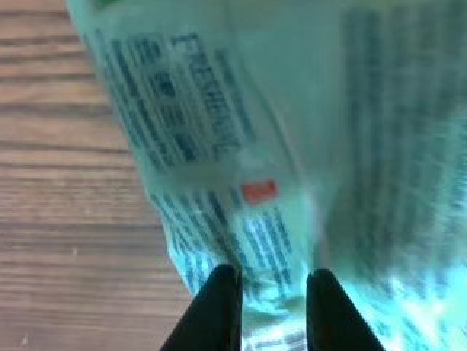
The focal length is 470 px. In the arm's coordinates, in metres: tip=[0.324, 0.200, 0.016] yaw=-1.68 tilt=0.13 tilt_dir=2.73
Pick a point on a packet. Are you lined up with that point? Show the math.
Packet: at (344, 54)
Spot straight below the gripper: (287, 259)
Offset right in the picture ≈ 0.009 m
Offset up in the picture ≈ 0.045 m
Picture right, in the arm's axes = (cos(yaw), sin(yaw)) = (cos(-1.68), sin(-1.68)) = (-0.109, -0.994)
Picture up, in the arm's axes = (-sin(yaw), cos(yaw)) = (0.994, -0.109)
Move = offset right × picture right + offset up × picture up = 0.009 × (-0.109, -0.994) + 0.045 × (0.994, -0.109) = (0.044, -0.014) m
Goal = tip + move = (0.324, 0.200) + (0.044, -0.014) = (0.368, 0.186) m
Length of the move = √(0.044² + (-0.014)²) = 0.046 m
Lined up (within 0.02 m)? 0.046 ≥ 0.02, so no
